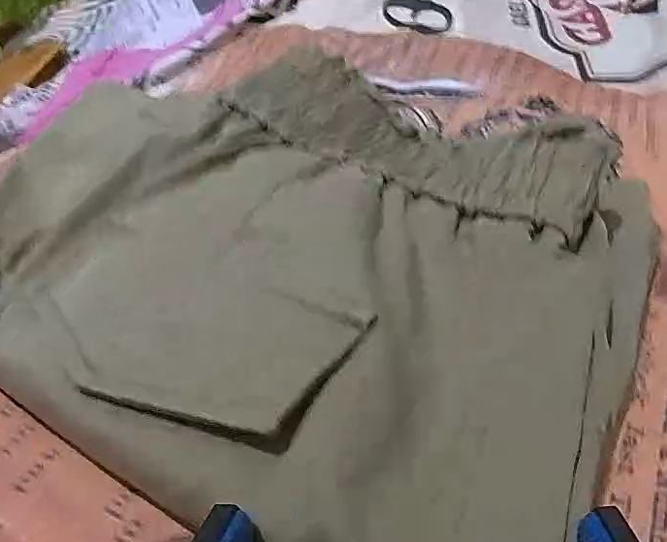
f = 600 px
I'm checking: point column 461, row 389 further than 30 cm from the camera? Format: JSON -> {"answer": false}
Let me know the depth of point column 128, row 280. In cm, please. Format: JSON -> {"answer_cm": 19.2}
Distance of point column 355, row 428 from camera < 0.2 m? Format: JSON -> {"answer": true}
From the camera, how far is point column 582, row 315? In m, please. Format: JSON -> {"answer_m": 0.167}
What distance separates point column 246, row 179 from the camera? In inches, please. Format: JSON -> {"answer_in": 8.9}
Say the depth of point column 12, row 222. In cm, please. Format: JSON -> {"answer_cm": 23.2}
